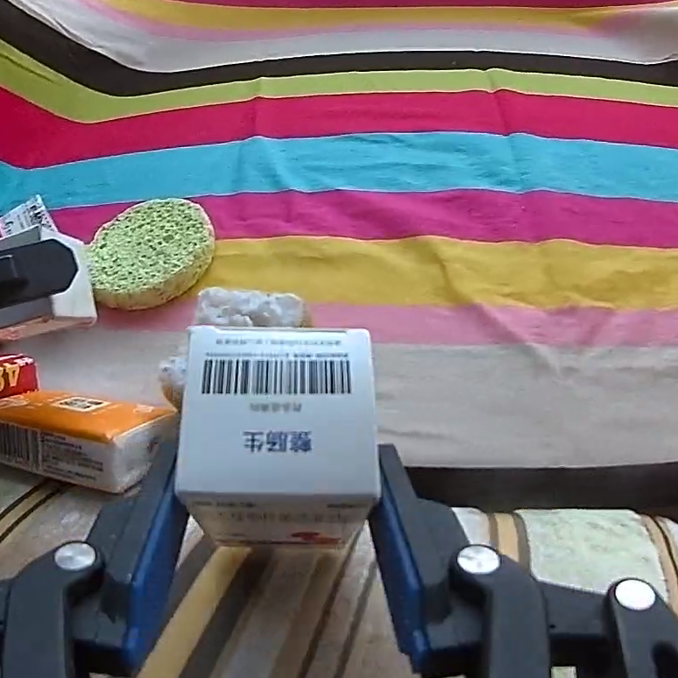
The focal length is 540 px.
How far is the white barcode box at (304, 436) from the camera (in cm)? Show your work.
Physical size ≈ 3.8 cm
Edges: (179, 433), (376, 439)
Size in the image = √((376 - 179)² + (439 - 433)²) = 197 px
Distance = focal length × physical size / size in the image = 540 × 3.8 / 197 = 10.4 cm
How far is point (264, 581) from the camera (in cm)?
14.6
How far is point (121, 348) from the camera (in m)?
0.27
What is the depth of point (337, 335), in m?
0.11
